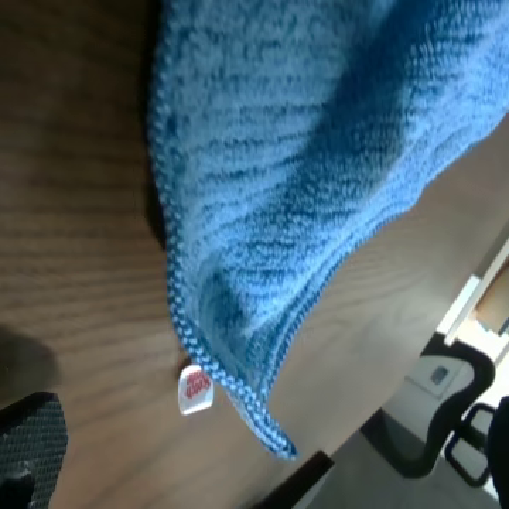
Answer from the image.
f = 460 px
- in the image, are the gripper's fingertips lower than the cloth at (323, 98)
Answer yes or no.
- Yes.
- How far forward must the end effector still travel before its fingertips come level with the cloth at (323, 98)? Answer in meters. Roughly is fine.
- Approx. 0.05 m.
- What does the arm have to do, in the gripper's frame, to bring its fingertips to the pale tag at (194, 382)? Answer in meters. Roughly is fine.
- Left by 0.03 m, then down by 0.04 m, then forward by 0.05 m.
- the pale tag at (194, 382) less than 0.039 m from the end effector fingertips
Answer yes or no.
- No.
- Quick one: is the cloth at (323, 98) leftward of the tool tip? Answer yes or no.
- No.
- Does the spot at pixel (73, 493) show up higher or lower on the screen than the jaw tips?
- Lower.
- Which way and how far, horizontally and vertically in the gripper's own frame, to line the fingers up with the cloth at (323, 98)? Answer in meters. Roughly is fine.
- Right by 0.01 m, then up by 0.06 m.
